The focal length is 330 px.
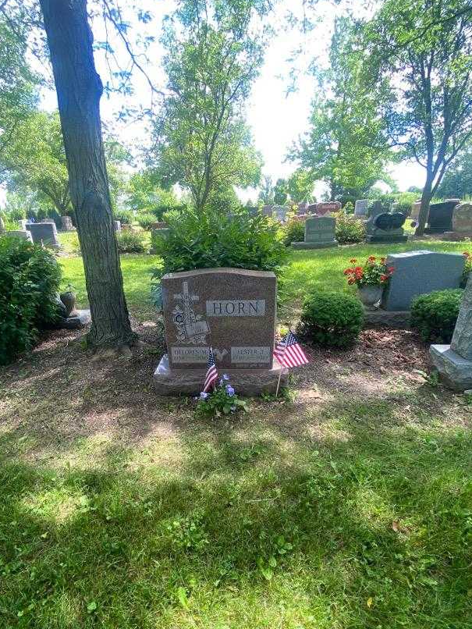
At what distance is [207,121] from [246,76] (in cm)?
232

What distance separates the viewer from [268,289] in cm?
329

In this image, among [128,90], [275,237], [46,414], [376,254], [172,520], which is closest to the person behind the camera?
[172,520]

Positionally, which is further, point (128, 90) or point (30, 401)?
point (128, 90)

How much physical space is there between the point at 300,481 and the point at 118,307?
3.02 meters

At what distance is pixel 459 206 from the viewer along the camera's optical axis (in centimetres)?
1566

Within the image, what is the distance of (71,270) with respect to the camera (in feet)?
33.8

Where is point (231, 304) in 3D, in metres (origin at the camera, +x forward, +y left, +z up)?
(3.34, 0.06, 0.08)

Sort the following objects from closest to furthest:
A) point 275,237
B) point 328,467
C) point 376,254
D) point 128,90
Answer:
1. point 328,467
2. point 275,237
3. point 128,90
4. point 376,254

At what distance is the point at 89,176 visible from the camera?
3841 mm

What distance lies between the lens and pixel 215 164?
18.1 meters

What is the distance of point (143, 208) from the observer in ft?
135

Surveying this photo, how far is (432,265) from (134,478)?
5277 mm

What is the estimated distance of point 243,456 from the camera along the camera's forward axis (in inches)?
98.9

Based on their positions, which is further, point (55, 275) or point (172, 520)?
point (55, 275)

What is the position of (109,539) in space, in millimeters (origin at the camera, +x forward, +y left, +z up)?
(1828, 749, -1332)

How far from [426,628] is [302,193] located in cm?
4448

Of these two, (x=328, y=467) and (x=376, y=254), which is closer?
(x=328, y=467)

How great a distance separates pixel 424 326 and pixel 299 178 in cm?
3575

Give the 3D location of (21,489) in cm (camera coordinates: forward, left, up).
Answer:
(217, 151, -123)

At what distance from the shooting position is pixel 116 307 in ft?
13.8

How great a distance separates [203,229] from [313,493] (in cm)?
306

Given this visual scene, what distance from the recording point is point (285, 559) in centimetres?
175
